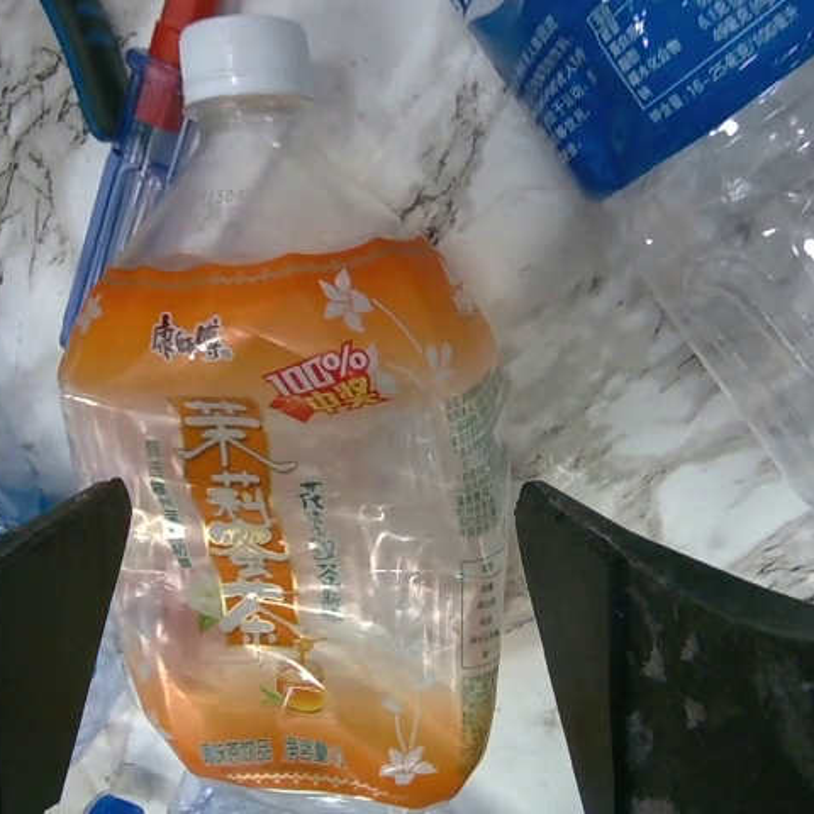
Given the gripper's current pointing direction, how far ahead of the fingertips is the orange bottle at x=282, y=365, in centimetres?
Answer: 1.3
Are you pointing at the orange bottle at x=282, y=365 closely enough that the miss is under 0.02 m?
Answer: No
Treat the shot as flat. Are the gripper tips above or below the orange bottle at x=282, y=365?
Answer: Below
